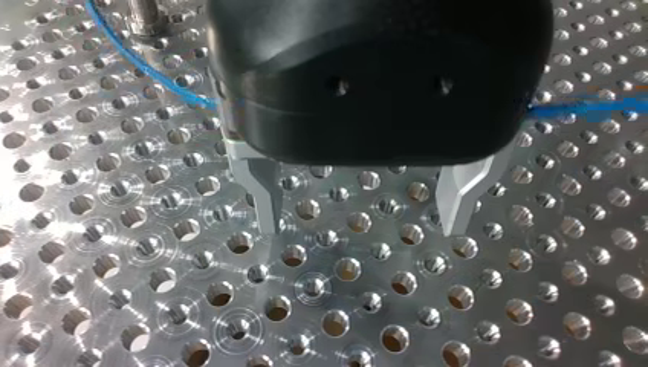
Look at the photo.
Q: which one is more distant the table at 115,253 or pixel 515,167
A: pixel 515,167
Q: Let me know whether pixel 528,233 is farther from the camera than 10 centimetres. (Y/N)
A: Y.
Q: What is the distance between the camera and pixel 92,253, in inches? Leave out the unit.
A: 6.4
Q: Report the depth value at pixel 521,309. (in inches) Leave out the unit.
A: 6.4
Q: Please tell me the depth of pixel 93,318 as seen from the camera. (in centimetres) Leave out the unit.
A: 15.0
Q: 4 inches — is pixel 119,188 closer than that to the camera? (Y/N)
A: N.
